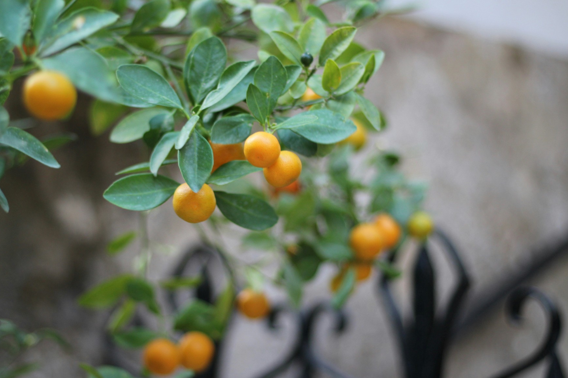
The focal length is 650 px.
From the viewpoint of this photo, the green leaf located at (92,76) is 13.8 inches away.
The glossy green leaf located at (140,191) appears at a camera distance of 19.0 inches.
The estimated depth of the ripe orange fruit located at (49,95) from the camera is 15.2 inches.
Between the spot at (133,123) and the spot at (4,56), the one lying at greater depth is the spot at (133,123).
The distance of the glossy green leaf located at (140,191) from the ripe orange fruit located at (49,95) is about 4.6 inches.
